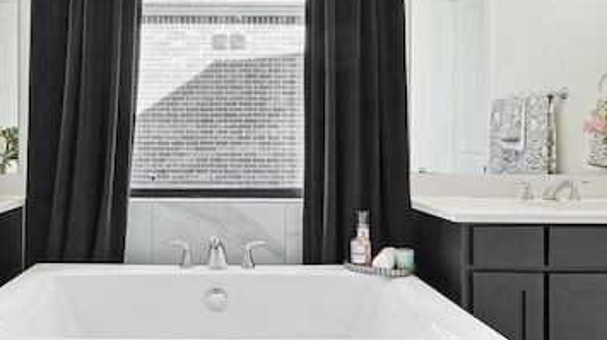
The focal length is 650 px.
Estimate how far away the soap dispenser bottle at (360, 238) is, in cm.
250.4
